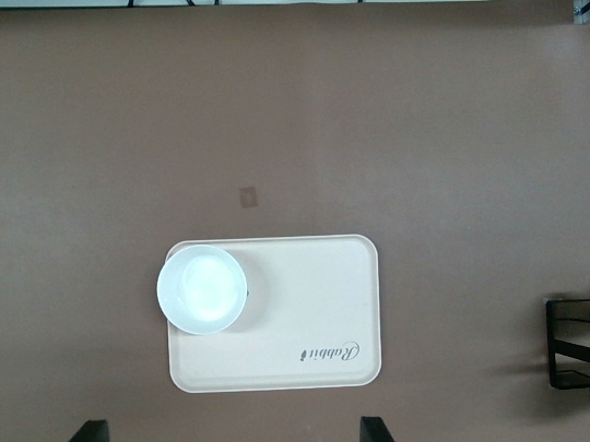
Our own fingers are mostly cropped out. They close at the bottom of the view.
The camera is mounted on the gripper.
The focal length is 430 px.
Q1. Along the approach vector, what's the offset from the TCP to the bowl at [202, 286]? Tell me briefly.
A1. Around 43.4 cm to go.

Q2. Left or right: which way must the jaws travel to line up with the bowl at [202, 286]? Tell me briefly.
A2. It's left for the bowl at [202, 286].

